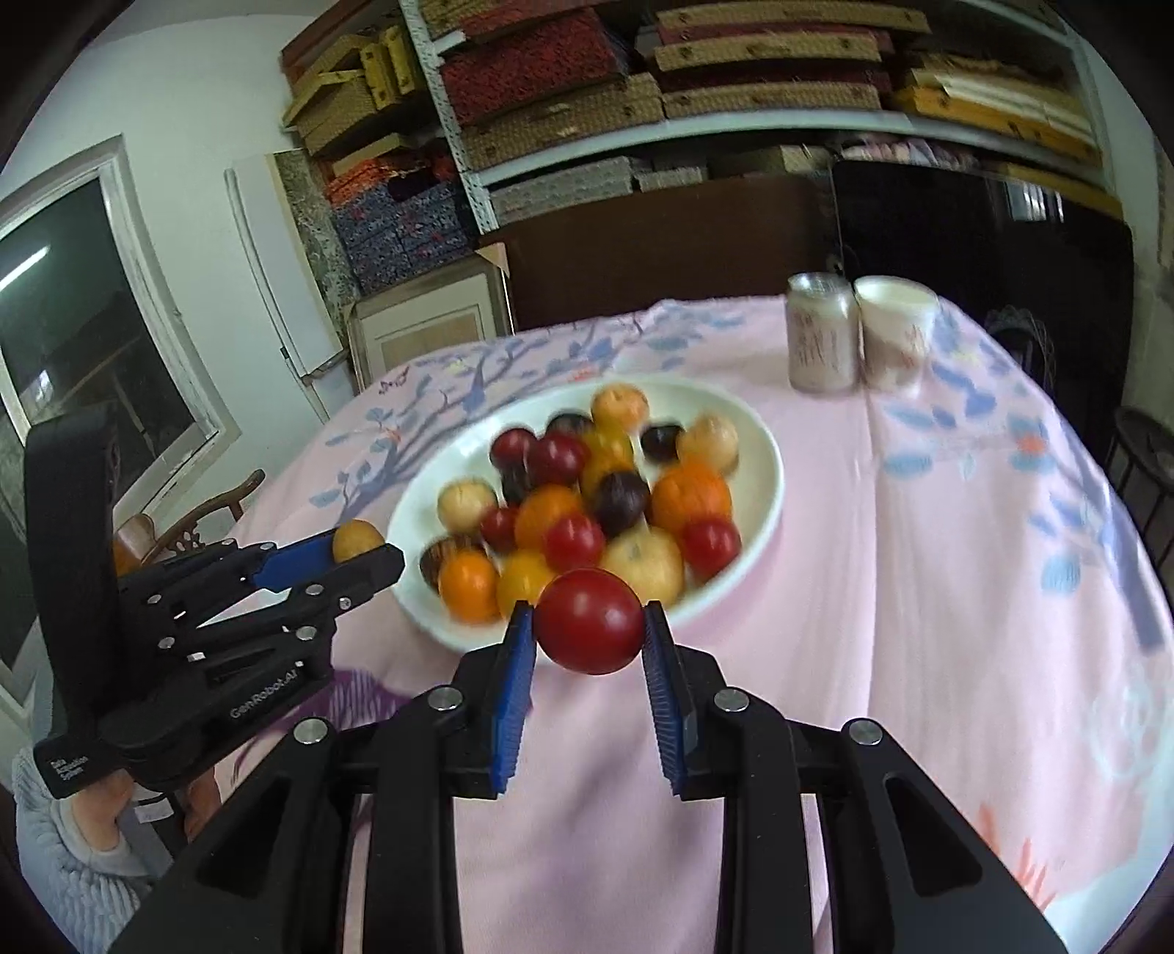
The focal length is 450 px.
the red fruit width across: 2.9cm
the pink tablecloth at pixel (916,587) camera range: 18.5cm
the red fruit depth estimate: 11.4cm
